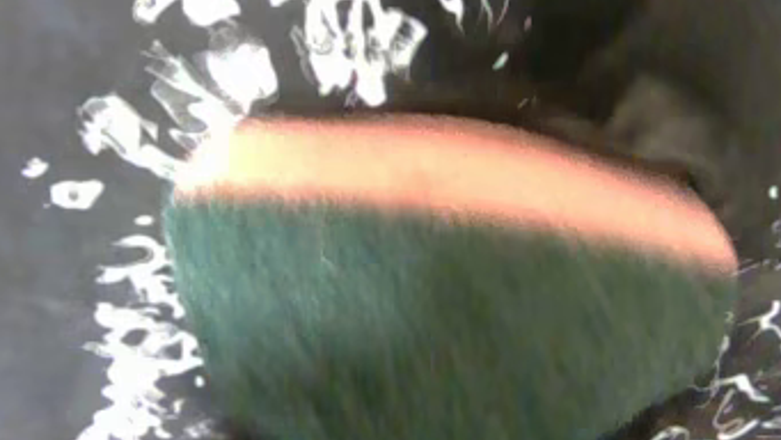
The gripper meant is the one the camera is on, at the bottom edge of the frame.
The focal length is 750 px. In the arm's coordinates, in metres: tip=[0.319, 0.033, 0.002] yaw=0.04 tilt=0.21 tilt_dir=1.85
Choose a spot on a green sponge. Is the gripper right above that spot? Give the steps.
Green sponge: pixel (454, 326)
Going straight down, the gripper lands at: (422, 432)
Gap right in the picture ≈ 0.004 m
Gap up in the picture ≈ 0.021 m
Picture right, in the arm's axes = (cos(yaw), sin(yaw)) = (cos(0.04), sin(0.04)) = (0.999, 0.040)
Picture up, in the arm's axes = (-sin(yaw), cos(yaw)) = (-0.040, 0.999)
Move = gap right × picture right + gap up × picture up = 0.004 × (0.999, 0.040) + 0.021 × (-0.040, 0.999) = (0.003, 0.021) m
New position = tip + move = (0.319, 0.033) + (0.003, 0.021) = (0.322, 0.054) m
Length of the move = √(0.003² + 0.021²) = 0.021 m
Lined up (within 0.02 m)? 0.021 ≥ 0.02, so no
